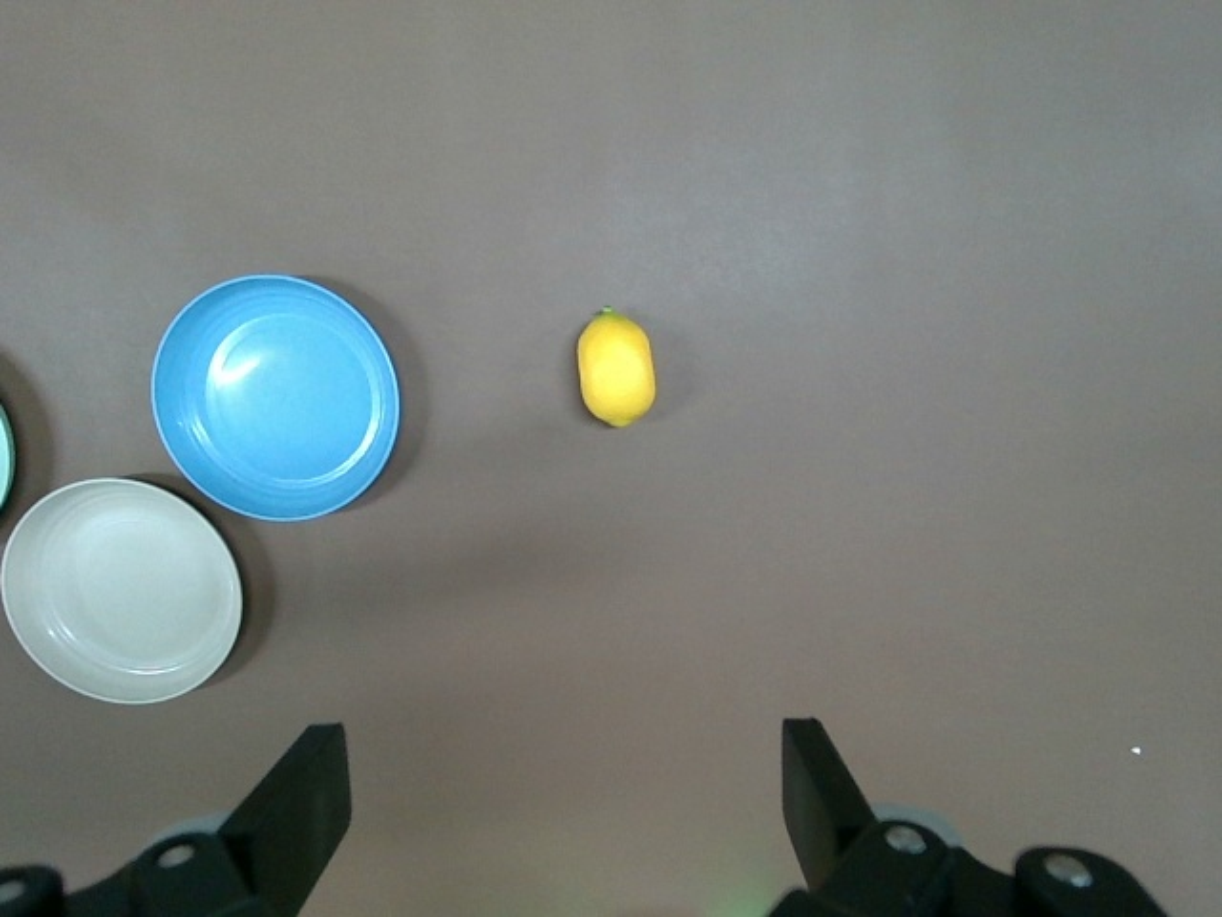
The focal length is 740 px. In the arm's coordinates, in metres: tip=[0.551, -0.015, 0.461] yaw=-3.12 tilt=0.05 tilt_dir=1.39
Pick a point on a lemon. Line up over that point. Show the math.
Lemon: pixel (613, 344)
Spot straight below the gripper: (602, 440)
Gap right in the image ≈ 0.010 m
Gap up in the image ≈ 0.081 m
Image right, in the arm's axes = (cos(yaw), sin(yaw)) = (cos(-3.12), sin(-3.12)) = (-1.000, -0.022)
Image up, in the arm's axes = (-sin(yaw), cos(yaw)) = (0.022, -1.000)
Move = gap right × image right + gap up × image up = 0.010 × (-1.000, -0.022) + 0.081 × (0.022, -1.000) = (-0.008, -0.081) m
New position = tip + move = (0.551, -0.015) + (-0.008, -0.081) = (0.543, -0.096) m
Distance to move = √((-0.008)² + (-0.081)²) = 0.081 m
Already lined up (within 0.02 m)? 0.081 ≥ 0.02, so no
